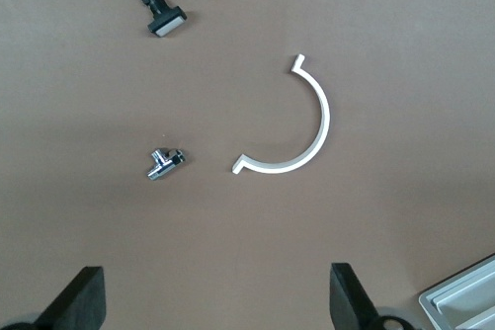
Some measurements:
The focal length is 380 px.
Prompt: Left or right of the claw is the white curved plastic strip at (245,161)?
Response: right

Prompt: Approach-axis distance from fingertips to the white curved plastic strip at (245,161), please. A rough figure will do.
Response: 0.39 m

